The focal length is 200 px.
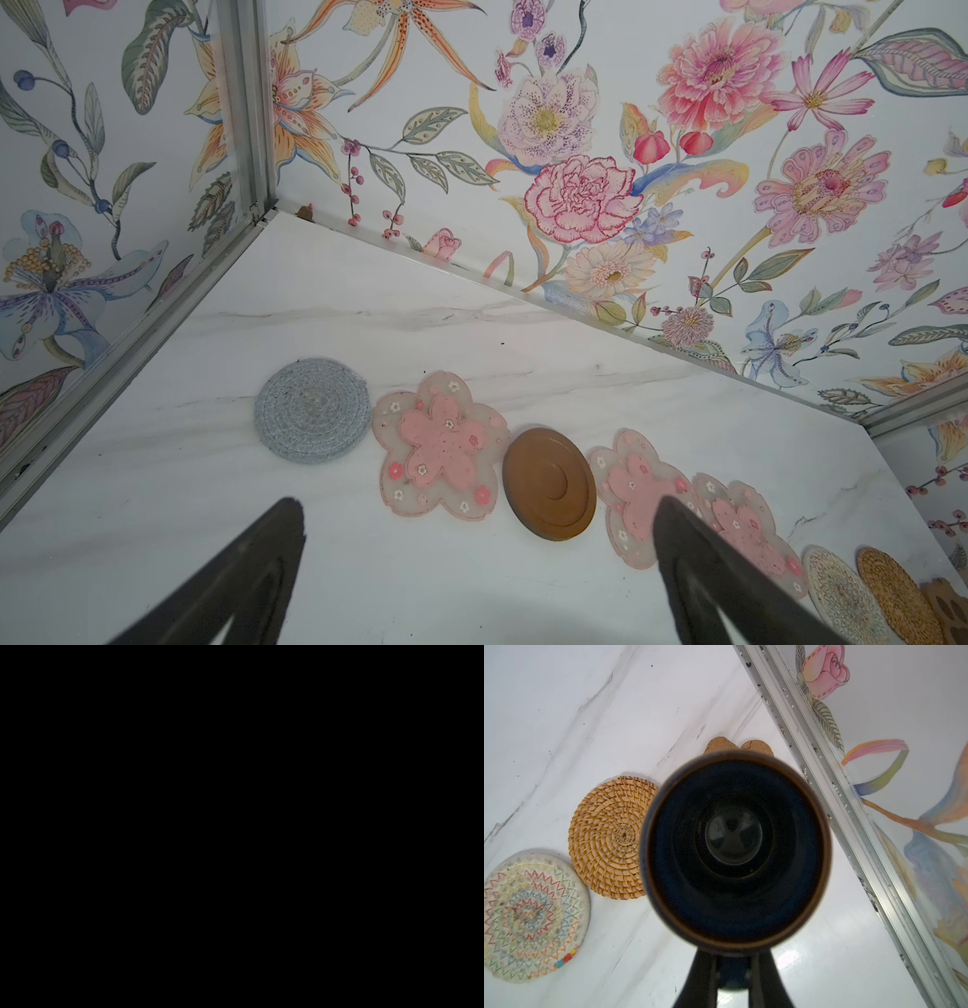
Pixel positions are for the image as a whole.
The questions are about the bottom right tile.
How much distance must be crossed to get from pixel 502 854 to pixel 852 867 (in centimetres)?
33.6

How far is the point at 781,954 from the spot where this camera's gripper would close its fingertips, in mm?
127

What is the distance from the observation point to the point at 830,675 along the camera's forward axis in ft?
0.655

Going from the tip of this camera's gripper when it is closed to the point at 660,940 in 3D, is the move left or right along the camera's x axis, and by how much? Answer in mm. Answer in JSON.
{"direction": "left", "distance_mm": 62}

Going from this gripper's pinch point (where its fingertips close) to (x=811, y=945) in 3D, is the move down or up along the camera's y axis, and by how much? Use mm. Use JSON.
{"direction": "down", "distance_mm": 58}

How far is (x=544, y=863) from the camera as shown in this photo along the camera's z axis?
0.634 feet

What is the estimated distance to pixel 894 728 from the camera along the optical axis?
6.53 inches

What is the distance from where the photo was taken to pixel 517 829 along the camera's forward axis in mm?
200

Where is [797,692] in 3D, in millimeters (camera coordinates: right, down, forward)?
(93, -162, 252)

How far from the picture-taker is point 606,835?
194 millimetres

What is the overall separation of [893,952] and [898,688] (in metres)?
0.215

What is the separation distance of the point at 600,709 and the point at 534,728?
68 millimetres

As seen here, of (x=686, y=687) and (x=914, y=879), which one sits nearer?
(x=686, y=687)

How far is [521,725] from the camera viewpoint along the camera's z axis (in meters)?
0.204

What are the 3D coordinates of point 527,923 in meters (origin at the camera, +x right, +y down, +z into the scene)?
(-0.180, 0.082, 0.192)

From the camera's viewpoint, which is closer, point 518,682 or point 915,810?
point 915,810

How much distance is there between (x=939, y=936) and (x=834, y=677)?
0.293 metres

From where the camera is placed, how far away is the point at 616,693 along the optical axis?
204 mm

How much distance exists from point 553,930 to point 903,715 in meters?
0.345

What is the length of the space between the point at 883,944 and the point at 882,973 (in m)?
0.024

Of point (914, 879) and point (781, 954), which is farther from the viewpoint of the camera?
point (914, 879)

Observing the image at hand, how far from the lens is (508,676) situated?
20.7 cm

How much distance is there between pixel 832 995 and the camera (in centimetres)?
19.1

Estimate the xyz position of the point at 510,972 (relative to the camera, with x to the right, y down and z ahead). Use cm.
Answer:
(-19.3, 12.3, 19.2)

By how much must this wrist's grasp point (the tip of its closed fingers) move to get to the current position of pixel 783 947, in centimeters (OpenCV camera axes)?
(5.3, 5.9, 9.7)
